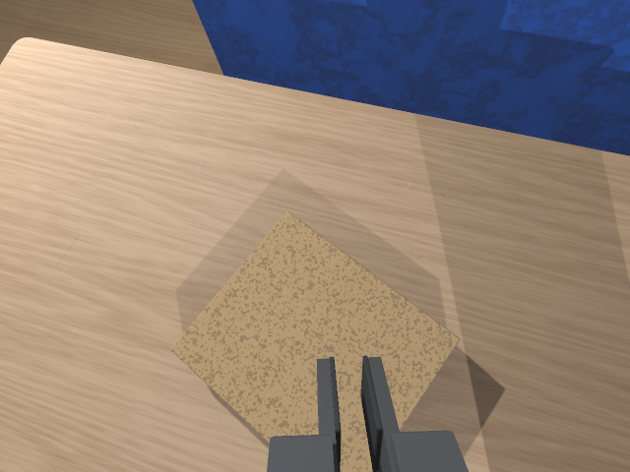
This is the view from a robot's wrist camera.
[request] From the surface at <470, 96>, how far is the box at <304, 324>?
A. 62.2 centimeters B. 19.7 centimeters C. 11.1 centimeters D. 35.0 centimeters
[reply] A
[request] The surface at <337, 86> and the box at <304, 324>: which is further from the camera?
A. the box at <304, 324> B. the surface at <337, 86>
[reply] B
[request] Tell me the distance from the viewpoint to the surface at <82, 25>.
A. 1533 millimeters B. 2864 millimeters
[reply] A
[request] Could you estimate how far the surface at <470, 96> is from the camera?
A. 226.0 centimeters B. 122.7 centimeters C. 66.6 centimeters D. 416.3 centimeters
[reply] C
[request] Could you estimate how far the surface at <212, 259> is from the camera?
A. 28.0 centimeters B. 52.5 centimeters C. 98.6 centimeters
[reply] A
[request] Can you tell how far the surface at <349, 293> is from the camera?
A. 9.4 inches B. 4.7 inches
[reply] A
